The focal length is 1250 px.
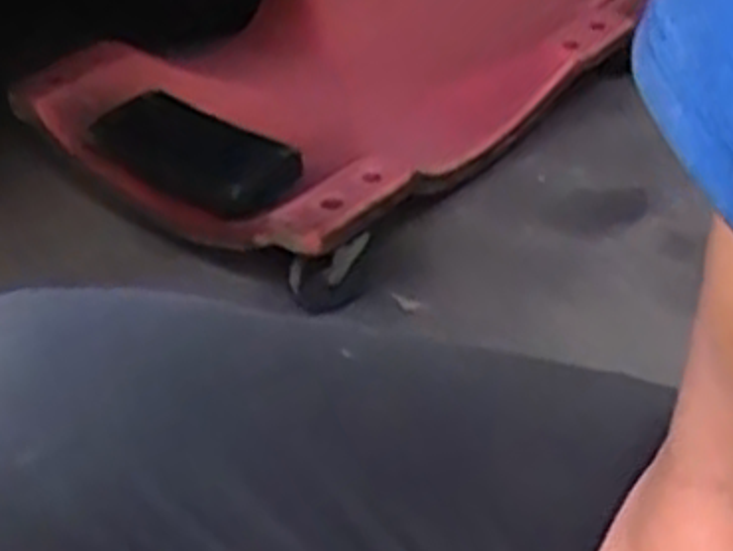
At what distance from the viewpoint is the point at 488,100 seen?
1.268 meters

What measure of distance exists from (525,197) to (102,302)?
853 mm

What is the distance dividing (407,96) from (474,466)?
0.929 m

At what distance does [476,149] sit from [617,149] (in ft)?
0.454

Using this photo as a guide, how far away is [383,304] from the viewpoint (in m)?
1.100

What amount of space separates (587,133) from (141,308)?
926mm

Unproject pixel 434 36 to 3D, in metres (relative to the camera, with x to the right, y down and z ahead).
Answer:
(0.074, -0.258, 1.343)

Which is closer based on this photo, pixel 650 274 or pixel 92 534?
pixel 92 534

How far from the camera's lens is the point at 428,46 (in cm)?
133.8

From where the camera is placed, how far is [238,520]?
346 mm

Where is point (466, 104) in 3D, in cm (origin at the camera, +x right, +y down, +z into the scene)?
(10.2, -17.4, 126.8)

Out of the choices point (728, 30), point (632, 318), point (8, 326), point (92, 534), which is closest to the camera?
point (728, 30)

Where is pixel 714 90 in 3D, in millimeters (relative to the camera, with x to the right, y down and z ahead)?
(84, -44, 298)

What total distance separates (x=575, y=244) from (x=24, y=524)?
88.3cm

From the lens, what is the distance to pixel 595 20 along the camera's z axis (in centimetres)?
127.8

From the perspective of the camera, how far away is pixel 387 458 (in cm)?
37.0

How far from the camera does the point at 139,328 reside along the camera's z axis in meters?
0.373

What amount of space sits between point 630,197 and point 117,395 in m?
0.907

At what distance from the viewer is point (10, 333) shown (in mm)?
373

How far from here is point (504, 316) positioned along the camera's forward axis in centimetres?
111.8

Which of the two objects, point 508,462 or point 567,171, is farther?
point 567,171

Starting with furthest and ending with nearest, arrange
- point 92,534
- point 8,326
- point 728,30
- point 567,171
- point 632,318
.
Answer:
1. point 567,171
2. point 632,318
3. point 8,326
4. point 92,534
5. point 728,30

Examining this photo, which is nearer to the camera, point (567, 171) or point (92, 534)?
point (92, 534)
